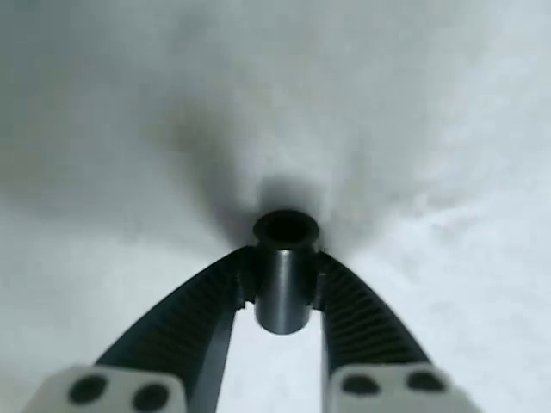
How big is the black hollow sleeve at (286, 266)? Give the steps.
True span: about 4.1 cm
Endpoints: (286, 210), (288, 334)
Apparent span = sqrt((288 - 286)^2 + (334 - 210)^2) = 124 px
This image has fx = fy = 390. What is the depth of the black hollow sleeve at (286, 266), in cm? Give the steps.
Distance = focal length * true span / apparent span = 390 * 4.1 / 124 = 12.9 cm
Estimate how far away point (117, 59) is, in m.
0.10
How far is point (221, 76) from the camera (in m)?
0.10
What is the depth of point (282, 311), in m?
0.12
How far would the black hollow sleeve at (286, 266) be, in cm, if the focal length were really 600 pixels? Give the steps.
Distance = focal length * true span / apparent span = 600 * 4.1 / 124 = 19.8 cm
